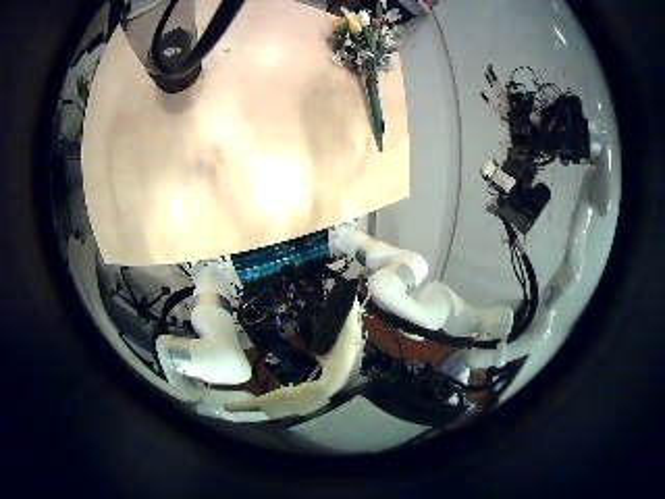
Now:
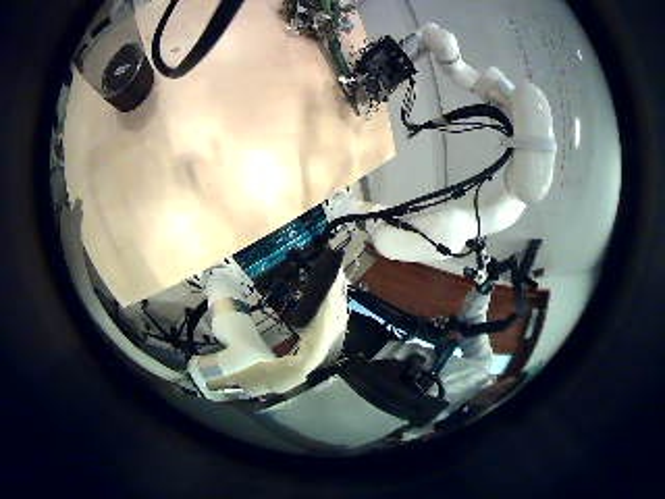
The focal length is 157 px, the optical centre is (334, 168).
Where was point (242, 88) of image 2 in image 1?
[279, 104]
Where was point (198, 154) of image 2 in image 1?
[223, 153]
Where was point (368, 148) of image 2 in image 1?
[384, 186]
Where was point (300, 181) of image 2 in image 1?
[310, 204]
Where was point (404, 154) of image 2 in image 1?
[416, 196]
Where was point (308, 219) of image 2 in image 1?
[311, 240]
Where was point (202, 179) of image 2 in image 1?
[221, 178]
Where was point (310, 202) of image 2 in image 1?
[317, 226]
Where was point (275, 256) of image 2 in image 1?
[269, 266]
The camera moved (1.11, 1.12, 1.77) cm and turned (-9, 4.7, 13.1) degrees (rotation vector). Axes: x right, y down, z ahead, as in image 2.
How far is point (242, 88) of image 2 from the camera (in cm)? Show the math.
Match in image 1: (279, 104)
Lens distortion: too large to triangulate
Depth by eye ≈ 30.9 cm
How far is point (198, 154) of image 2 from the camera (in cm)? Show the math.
Match in image 1: (223, 153)
Lens distortion: too large to triangulate
Depth by eye ≈ 26.2 cm
